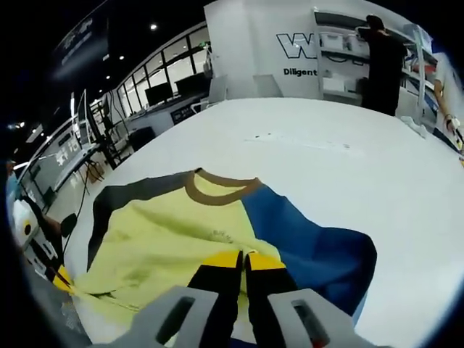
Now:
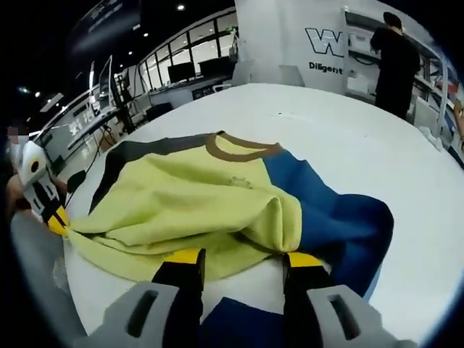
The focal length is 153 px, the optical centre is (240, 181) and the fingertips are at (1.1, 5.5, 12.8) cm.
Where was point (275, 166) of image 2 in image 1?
[254, 208]
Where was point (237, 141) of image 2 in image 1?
[215, 179]
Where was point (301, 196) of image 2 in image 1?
[280, 244]
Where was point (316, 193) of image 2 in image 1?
[296, 235]
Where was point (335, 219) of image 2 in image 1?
[316, 261]
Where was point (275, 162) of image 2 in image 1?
[255, 203]
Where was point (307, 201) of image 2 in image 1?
[287, 249]
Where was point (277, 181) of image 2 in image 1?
[257, 226]
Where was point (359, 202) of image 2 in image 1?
[338, 238]
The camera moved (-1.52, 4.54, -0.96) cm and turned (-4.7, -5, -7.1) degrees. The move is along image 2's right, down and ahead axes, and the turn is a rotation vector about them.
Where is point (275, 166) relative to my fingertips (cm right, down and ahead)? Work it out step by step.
In image 1: (254, 208)
Lens distortion: small
Without the rotation = (254, 208) rotated by (4.7, 5, 7.1) degrees = (265, 198)
Disparity in y = 198 − 166 = 32 px
Pixels from centre = 198 − 181 = 17 px
Depth = (focal length × move down − pixels from centre × move ahead) / disparity = (153 × 4.54 − 17 × (-0.96)) / 32 = (694.62 − (-16.32)) / 32 = 710.94 / 32 = 22.2 cm
Right of the camera = (x − centre x) × depth / focal length = (275 − 240) × 22.2 / 153 = 5.1 cm
Down from the camera = (y − centre y) × depth / focal length = (166 − 181) × 22.2 / 153 = -2.2 cm
Offset = (right, down, depth) − fingertips = (5.1, -2.2, 22.2) − (1.1, 5.5, 12.8) = (4.0, -7.7, 9.4) cm
Would the fingertips close on that exact spot? no
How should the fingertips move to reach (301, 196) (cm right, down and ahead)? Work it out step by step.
In image 1: (280, 244)
Lens distortion: too large to triangulate
Depth ≈ 17.6 cm
Right of the camera ≈ 7.4 cm
Down from the camera ≈ 1.9 cm
Offset = (right, down, depth) − fingertips = (7.4, 1.9, 17.6) − (1.1, 5.5, 12.8) = (6.3, -3.6, 4.8) cm
Would the fingertips close on that exact spot? no
